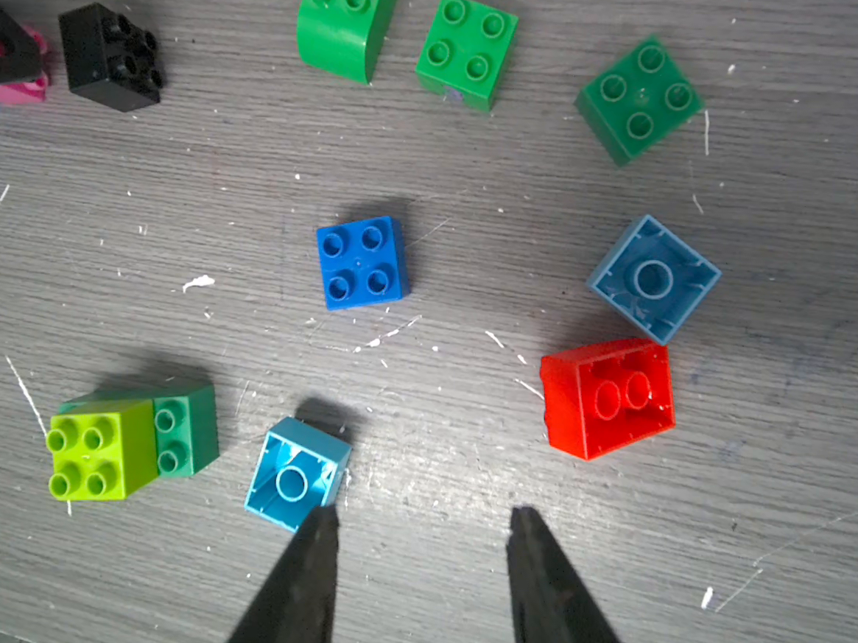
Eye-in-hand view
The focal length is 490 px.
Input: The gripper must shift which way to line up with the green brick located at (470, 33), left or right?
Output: right
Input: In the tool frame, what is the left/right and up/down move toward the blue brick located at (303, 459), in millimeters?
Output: left by 54, down by 74
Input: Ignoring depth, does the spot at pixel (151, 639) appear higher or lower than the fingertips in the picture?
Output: lower
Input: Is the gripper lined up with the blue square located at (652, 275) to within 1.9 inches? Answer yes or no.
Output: no
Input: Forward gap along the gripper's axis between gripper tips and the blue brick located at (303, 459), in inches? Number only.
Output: 3.2
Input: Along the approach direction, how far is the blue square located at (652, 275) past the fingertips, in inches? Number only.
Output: 3.8
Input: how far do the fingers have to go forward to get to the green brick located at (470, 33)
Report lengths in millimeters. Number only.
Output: 142
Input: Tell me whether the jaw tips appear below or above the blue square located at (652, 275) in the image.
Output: below
